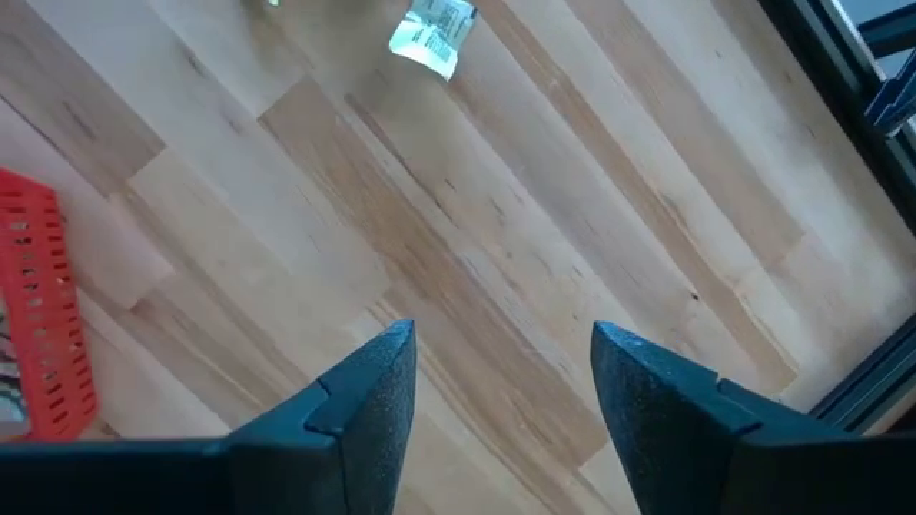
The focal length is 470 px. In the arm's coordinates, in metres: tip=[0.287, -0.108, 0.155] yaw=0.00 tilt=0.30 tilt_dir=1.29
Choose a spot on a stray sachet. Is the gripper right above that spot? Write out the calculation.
Stray sachet: pixel (431, 33)
Going straight down, the gripper lands at: (458, 269)
Gap right in the image ≈ -0.016 m
Gap up in the image ≈ 0.130 m
Image right, in the arm's axes = (cos(yaw), sin(yaw)) = (cos(0.00), sin(0.00)) = (1.000, 0.000)
Image up, in the arm's axes = (-sin(yaw), cos(yaw)) = (0.000, 1.000)
Move = gap right · image right + gap up · image up = -0.016 · (1.000, 0.000) + 0.130 · (0.000, 1.000) = (-0.016, 0.130) m
New position = tip + move = (0.287, -0.108) + (-0.016, 0.130) = (0.271, 0.022) m
Length of the move = √((-0.016)² + 0.130²) = 0.131 m
Lined up (within 0.02 m)? 0.131 ≥ 0.02, so no
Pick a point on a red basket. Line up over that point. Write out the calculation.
Red basket: pixel (36, 278)
Going straight down, the gripper lands at: (458, 269)
Gap right in the image ≈ -0.202 m
Gap up in the image ≈ 0.001 m
Image right, in the arm's axes = (cos(yaw), sin(yaw)) = (cos(0.00), sin(0.00)) = (1.000, 0.000)
Image up, in the arm's axes = (-sin(yaw), cos(yaw)) = (0.000, 1.000)
Move = gap right · image right + gap up · image up = -0.202 · (1.000, 0.000) + 0.001 · (0.000, 1.000) = (-0.202, 0.001) m
New position = tip + move = (0.287, -0.108) + (-0.202, 0.001) = (0.085, -0.107) m
Length of the move = √((-0.202)² + 0.001²) = 0.202 m
Already lined up (within 0.02 m)? 0.202 ≥ 0.02, so no
